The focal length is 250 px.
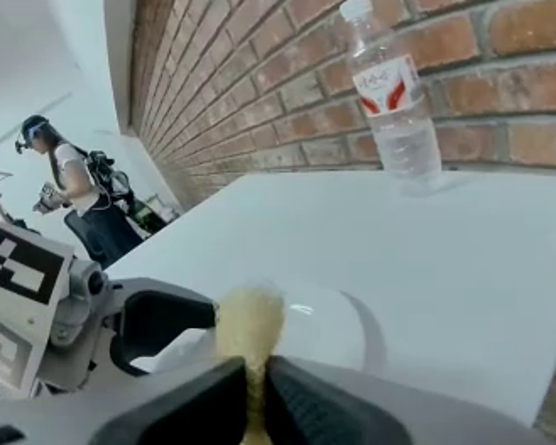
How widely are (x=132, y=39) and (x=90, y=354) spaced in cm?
121.2

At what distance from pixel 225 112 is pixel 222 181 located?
0.415 metres

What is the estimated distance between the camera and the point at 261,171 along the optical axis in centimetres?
74.1

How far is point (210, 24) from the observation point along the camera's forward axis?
19.35 inches

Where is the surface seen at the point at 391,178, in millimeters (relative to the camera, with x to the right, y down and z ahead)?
(168, -65, 364)

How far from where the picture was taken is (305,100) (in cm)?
44.2

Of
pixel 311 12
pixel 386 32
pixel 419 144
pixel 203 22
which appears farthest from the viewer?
pixel 203 22

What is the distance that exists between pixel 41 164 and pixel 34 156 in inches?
4.98

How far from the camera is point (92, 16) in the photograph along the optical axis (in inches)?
25.51

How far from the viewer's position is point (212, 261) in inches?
15.36

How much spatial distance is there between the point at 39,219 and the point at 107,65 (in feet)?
7.306

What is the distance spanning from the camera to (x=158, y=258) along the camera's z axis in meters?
0.522

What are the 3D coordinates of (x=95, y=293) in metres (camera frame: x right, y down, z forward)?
(-0.133, 0.052, 0.155)

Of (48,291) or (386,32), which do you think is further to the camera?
(386,32)

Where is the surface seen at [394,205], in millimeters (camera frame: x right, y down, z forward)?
(143, -21, 302)

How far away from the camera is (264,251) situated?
34.8cm

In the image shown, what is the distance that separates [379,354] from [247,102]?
58.4 cm

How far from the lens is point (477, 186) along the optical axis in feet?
0.838

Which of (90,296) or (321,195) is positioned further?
(321,195)

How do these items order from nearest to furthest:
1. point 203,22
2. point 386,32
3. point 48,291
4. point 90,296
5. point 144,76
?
point 48,291, point 90,296, point 386,32, point 203,22, point 144,76

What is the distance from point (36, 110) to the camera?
191.4 cm

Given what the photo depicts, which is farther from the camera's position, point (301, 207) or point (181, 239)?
point (181, 239)

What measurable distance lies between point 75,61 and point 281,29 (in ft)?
10.086
